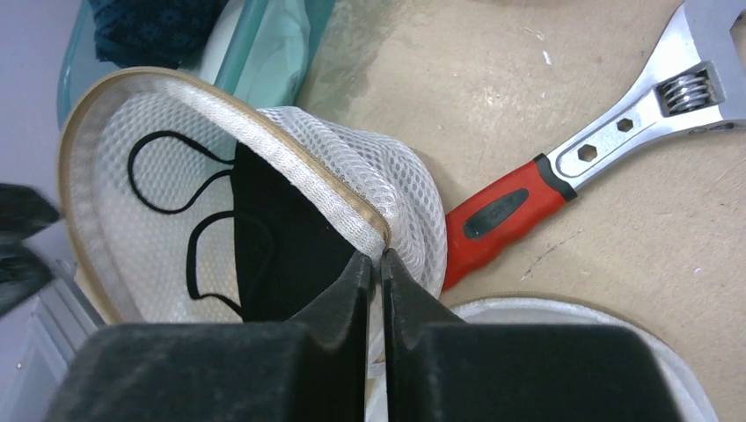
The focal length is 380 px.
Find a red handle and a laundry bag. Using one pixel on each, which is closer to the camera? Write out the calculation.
Red handle: at (500, 213), depth ≈ 20.6 cm
Laundry bag: at (226, 198), depth ≈ 24.3 cm
Comparison: 20.6 < 24.3
Answer: red handle
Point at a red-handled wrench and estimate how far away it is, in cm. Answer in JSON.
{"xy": [684, 97], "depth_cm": 17.4}
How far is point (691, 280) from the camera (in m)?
0.175
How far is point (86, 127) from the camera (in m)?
0.161
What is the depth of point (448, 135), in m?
0.244
